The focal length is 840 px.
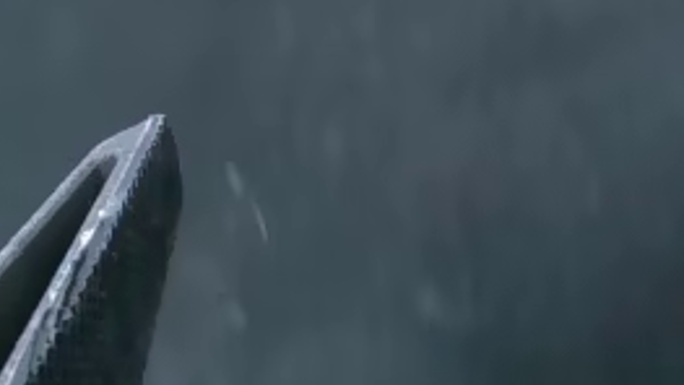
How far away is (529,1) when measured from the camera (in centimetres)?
35.3

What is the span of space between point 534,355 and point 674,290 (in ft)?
0.172

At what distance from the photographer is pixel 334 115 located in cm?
34.2

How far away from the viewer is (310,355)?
29.1 cm

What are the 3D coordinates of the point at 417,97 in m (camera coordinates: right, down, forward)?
(0.031, -0.039, 0.338)

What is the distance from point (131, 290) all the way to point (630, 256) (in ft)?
0.713

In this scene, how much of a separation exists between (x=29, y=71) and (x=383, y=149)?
173 millimetres

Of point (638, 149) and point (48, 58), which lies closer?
point (638, 149)

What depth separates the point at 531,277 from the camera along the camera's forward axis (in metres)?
0.288

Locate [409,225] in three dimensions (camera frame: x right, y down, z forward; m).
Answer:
(0.026, 0.012, 0.309)

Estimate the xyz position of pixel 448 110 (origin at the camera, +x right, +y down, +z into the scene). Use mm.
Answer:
(43, -33, 332)

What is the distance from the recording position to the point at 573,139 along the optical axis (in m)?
0.313

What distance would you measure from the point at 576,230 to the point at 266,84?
145mm

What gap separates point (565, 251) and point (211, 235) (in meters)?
0.132

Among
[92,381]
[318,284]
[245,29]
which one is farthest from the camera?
[245,29]

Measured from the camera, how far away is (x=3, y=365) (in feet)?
0.290

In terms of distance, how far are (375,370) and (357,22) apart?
15.8 centimetres

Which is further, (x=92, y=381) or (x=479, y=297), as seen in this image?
(x=479, y=297)

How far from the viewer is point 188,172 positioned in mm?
343

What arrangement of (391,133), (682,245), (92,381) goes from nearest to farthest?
(92,381)
(682,245)
(391,133)

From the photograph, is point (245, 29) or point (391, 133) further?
point (245, 29)

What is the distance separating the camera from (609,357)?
0.268 meters

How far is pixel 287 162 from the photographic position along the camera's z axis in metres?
0.335
